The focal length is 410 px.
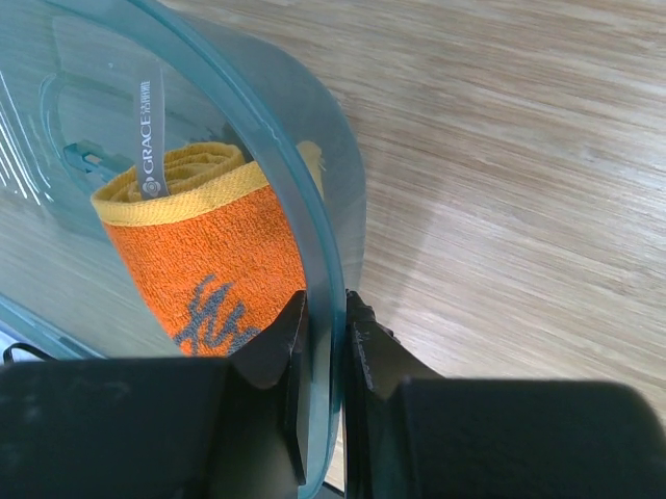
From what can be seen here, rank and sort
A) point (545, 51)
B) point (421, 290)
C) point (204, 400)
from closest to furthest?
point (204, 400) < point (545, 51) < point (421, 290)

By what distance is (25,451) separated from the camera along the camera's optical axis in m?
0.030

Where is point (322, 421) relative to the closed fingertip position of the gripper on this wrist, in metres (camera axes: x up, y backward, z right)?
(-0.035, 0.024, -0.001)

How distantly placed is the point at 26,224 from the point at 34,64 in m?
0.172

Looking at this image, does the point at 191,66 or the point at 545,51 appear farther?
the point at 545,51

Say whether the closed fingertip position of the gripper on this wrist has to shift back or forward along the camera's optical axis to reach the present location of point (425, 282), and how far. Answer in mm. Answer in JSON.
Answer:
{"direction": "forward", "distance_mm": 66}

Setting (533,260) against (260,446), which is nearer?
(260,446)

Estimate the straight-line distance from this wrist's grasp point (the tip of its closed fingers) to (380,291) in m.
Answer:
0.086

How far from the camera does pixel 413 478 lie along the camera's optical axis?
3.3 centimetres

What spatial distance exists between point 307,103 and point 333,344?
0.104 metres

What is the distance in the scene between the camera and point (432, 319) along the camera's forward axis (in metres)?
0.224

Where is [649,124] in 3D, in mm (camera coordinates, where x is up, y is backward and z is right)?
(45, -144, 113)

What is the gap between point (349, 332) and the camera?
4.03 inches

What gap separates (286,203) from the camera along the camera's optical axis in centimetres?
9.9

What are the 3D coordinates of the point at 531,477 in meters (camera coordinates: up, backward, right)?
(-0.016, -0.029, 0.014)

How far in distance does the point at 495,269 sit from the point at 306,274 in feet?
0.396

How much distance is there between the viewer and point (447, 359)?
23.2cm

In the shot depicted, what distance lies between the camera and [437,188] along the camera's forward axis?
7.40 inches

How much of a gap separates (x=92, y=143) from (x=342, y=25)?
7.24 inches

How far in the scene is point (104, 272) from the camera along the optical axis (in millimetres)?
345

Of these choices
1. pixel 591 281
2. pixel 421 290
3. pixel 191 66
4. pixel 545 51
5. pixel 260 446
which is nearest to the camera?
pixel 260 446

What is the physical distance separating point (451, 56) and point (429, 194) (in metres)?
0.060

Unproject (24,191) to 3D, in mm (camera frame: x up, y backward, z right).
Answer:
(46, -326, -251)

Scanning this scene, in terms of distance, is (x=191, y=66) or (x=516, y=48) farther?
(x=516, y=48)

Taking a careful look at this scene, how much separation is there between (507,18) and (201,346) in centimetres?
17.6

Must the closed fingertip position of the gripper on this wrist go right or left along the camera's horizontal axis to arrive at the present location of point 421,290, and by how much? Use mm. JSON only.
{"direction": "right", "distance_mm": 49}

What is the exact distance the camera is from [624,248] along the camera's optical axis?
0.546 ft
